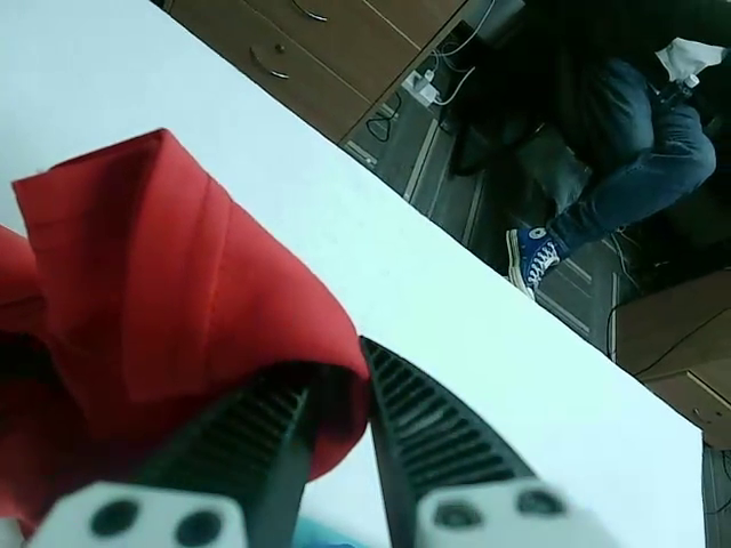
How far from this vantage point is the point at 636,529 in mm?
419

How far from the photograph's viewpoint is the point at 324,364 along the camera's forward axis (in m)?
0.122

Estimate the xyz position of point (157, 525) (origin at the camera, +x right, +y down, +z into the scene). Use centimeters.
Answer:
(-2.9, 3.4, 7.0)

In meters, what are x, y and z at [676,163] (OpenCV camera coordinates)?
(0.703, -0.259, 1.208)

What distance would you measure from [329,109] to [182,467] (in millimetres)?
1277

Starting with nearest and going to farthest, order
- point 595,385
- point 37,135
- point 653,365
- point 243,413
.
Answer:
point 243,413
point 37,135
point 595,385
point 653,365

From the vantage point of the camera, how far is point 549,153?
201.6cm

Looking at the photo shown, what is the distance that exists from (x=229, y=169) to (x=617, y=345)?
5.576 ft

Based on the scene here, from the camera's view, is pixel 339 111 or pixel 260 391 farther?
pixel 339 111

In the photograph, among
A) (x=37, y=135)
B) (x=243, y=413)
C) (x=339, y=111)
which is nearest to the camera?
(x=243, y=413)

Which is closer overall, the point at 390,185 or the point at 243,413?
the point at 243,413

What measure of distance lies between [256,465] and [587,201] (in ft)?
4.361

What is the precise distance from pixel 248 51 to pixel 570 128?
0.884 metres

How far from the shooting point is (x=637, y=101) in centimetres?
135.4

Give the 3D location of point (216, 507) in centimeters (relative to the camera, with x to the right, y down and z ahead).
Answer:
(-2.2, 3.3, 7.3)

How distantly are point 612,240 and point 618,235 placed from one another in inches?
2.23

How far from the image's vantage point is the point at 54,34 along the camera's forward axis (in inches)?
11.83

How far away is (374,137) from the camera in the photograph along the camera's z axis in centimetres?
152.9

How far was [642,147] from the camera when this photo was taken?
1.307 metres

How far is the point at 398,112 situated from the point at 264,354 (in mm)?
1616

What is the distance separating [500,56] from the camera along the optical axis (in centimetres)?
180.5

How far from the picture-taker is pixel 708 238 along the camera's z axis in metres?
2.056

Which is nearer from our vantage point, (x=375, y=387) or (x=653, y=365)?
(x=375, y=387)
